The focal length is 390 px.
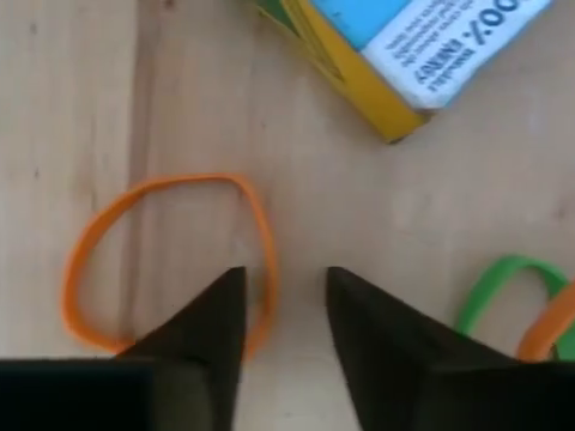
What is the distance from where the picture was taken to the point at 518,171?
0.360 feet

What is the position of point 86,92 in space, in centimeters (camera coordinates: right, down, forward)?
(-5.7, -3.5, 10.6)

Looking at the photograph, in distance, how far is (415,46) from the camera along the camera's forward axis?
8.0 centimetres

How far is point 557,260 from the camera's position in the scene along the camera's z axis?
0.364ft

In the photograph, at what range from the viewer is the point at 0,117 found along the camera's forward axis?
0.10m

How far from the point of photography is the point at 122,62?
0.10 m

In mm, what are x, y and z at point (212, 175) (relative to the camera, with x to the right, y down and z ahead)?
(-21, -11, 106)

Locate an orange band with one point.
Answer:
[168, 260]

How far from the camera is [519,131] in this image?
0.11 m

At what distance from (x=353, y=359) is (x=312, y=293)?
0.03 metres

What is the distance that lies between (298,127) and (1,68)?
0.09 m

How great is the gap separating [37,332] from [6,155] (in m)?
0.05

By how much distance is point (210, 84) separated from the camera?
10.6cm

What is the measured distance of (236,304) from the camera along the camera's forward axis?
84mm

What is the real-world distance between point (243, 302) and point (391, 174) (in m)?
0.05
